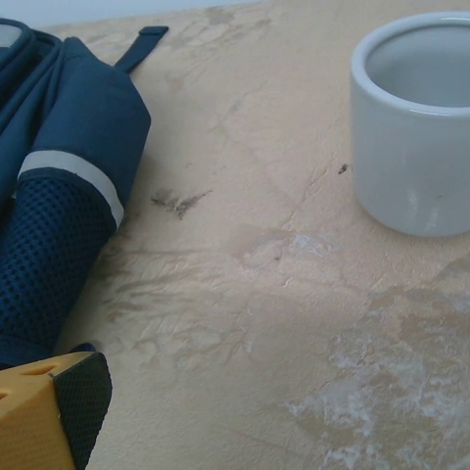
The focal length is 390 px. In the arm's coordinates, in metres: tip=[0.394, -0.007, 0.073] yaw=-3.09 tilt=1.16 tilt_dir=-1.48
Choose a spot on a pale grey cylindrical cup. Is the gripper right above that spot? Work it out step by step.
Pale grey cylindrical cup: pixel (450, 87)
Going straight down, the gripper lands at: (313, 431)
Offset right in the picture: about 0.072 m
Offset up in the picture: about 0.133 m
Picture right, in the arm's axes = (cos(yaw), sin(yaw)) = (cos(-3.09), sin(-3.09)) = (-0.999, -0.052)
Picture up, in the arm's axes = (-sin(yaw), cos(yaw)) = (0.052, -0.999)
Move = offset right * picture right + offset up * picture up = 0.072 * (-0.999, -0.052) + 0.133 * (0.052, -0.999) = (-0.065, -0.137) m
New position = tip + move = (0.394, -0.007) + (-0.065, -0.137) = (0.329, -0.144) m
Distance to move = sqrt((-0.065)^2 + (-0.137)^2) = 0.152 m
Lined up (within 0.02 m)? 0.152 >= 0.02, so no
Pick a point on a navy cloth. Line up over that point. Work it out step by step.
Navy cloth: pixel (66, 117)
Going straight down, the gripper lands at: (313, 431)
Offset right in the picture: about -0.109 m
Offset up in the picture: about 0.123 m
Picture right, in the arm's axes = (cos(yaw), sin(yaw)) = (cos(-3.09), sin(-3.09)) = (-0.999, -0.052)
Picture up, in the arm's axes = (-sin(yaw), cos(yaw)) = (0.052, -0.999)
Move = offset right * picture right + offset up * picture up = -0.109 * (-0.999, -0.052) + 0.123 * (0.052, -0.999) = (0.115, -0.117) m
New position = tip + move = (0.394, -0.007) + (0.115, -0.117) = (0.509, -0.124) m
Distance to move = sqrt(0.115^2 + (-0.117)^2) = 0.164 m
Already lined up (within 0.02 m)? 0.164 >= 0.02, so no
